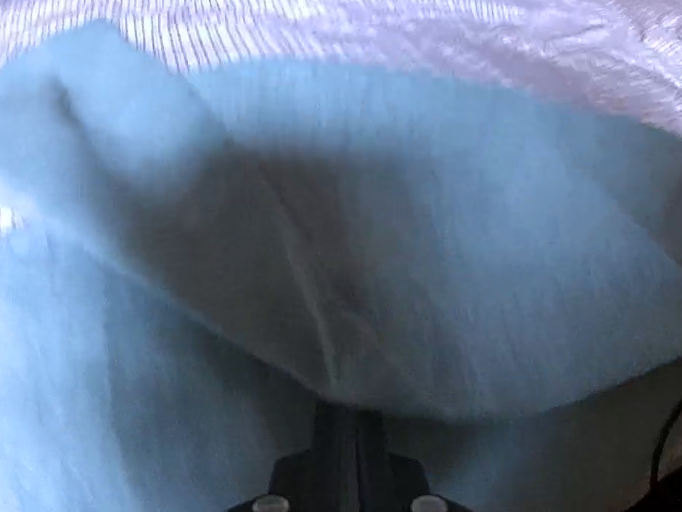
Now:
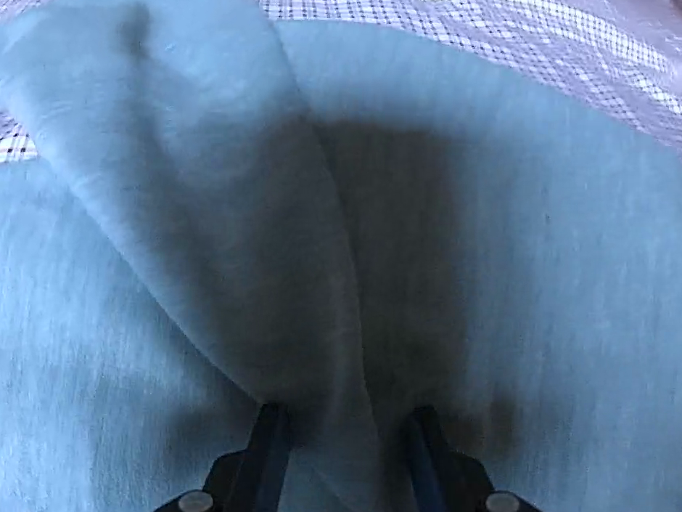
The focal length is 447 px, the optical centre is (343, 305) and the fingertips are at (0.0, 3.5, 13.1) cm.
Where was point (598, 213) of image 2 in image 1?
[482, 162]
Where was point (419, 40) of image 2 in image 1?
[298, 59]
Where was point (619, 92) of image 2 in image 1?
[485, 54]
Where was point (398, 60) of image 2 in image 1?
[286, 80]
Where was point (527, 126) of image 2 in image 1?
[404, 110]
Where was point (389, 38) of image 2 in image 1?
[273, 63]
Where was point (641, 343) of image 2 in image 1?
[547, 253]
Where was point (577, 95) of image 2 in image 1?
[445, 69]
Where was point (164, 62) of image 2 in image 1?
[97, 125]
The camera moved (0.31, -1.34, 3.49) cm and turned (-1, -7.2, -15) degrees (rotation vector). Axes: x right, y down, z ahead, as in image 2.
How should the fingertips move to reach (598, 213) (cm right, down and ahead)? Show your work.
In image 1: (482, 162)
Lens distortion: too large to triangulate
Estimated depth ≈ 15.0 cm
Right of the camera ≈ 9.8 cm
Down from the camera ≈ -3.6 cm
Offset = (right, down, depth) - fingertips = (9.8, -3.6, 15.0) - (0.0, 3.5, 13.1) = (9.8, -7.1, 1.9) cm
Between the fingers? no
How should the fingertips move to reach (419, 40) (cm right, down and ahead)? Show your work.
In image 1: (298, 59)
Lens distortion: too large to triangulate
Estimated depth ≈ 16.5 cm
Right of the camera ≈ 3.2 cm
Down from the camera ≈ -11.3 cm
Offset = (right, down, depth) - fingertips = (3.2, -11.3, 16.5) - (0.0, 3.5, 13.1) = (3.2, -14.8, 3.4) cm
Between the fingers? no
